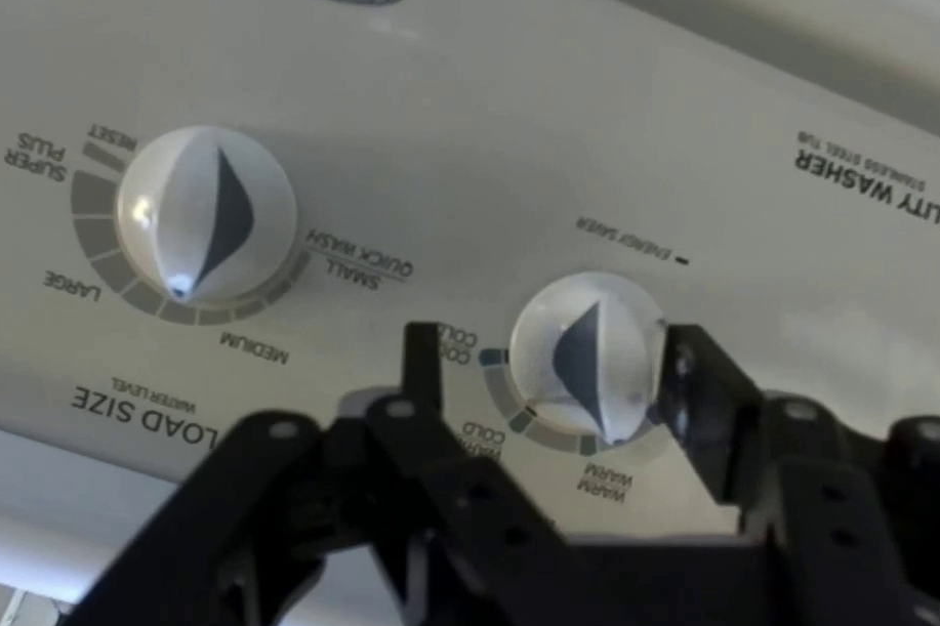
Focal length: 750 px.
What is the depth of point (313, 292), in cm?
17.7
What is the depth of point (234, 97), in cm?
17.1
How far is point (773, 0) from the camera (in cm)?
20.0
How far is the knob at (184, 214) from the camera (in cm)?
16.3
